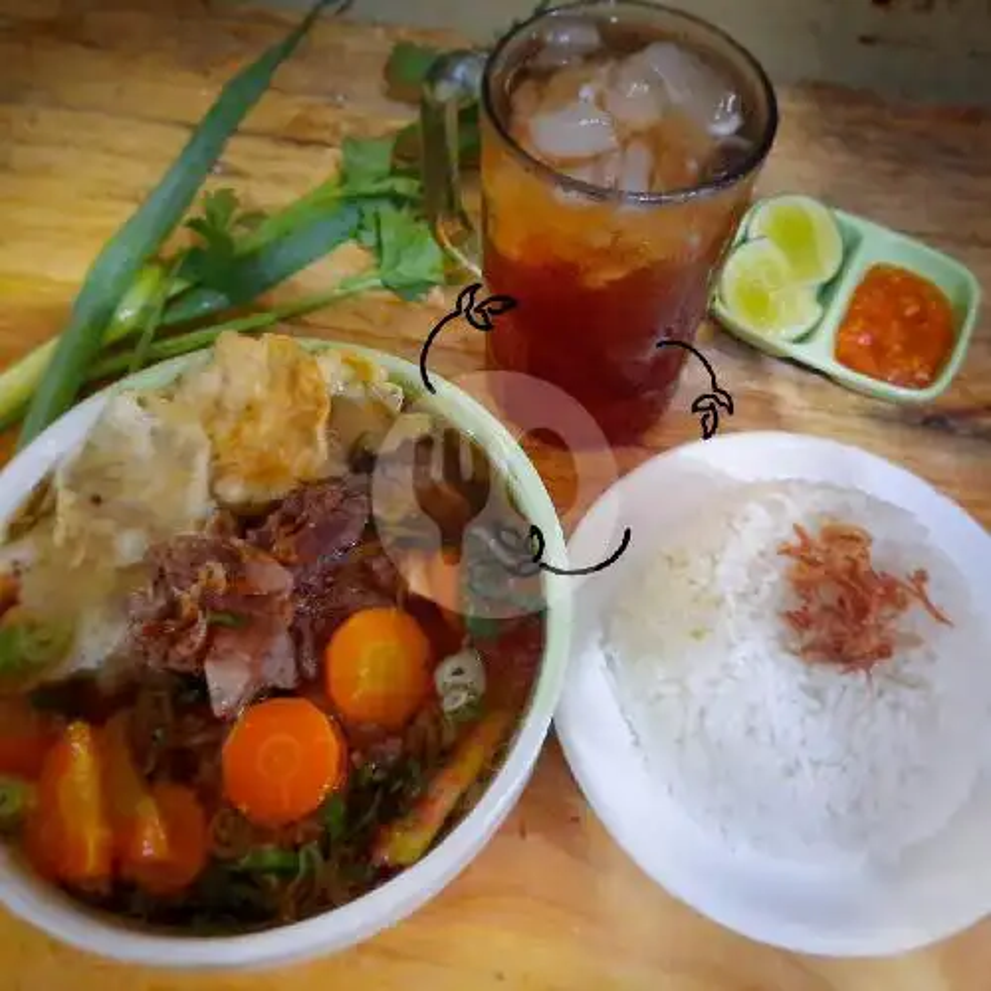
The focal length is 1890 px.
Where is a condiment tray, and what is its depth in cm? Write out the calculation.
Location: (841, 292)
Opposite edges: (716, 318), (980, 296)
Span in pixels = √((980 − 716)² + (318 − 296)²) = 265 px
True span ≈ 9.8 cm
Depth = focal length × true span / span in pixels = 1890 × 9.8 / 265 = 69.9 cm
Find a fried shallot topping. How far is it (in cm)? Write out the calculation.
Location: (849, 599)
Opposite edges: (795, 526), (892, 655)
Span in pixels = √((892 − 795)² + (655 − 526)²) = 161 px
True span ≈ 5.2 cm
Depth = focal length × true span / span in pixels = 1890 × 5.2 / 161 = 61.0 cm
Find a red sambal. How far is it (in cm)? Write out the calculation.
Location: (896, 328)
Opposite edges: (882, 264), (908, 387)
Span in pixels = √((908 − 882)² + (387 − 264)²) = 126 px
True span ≈ 4.6 cm
Depth = focal length × true span / span in pixels = 1890 × 4.6 / 126 = 69.0 cm
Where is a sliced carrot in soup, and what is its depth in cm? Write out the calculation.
Location: (72, 811)
Opposite edges: (70, 882), (74, 722)
Span in pixels = √((74 − 70)² + (882 − 722)²) = 160 px
True span ≈ 4.5 cm
Depth = focal length × true span / span in pixels = 1890 × 4.5 / 160 = 53.2 cm
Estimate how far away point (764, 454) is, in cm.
64.9
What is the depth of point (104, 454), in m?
0.574
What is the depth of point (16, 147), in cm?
73.5
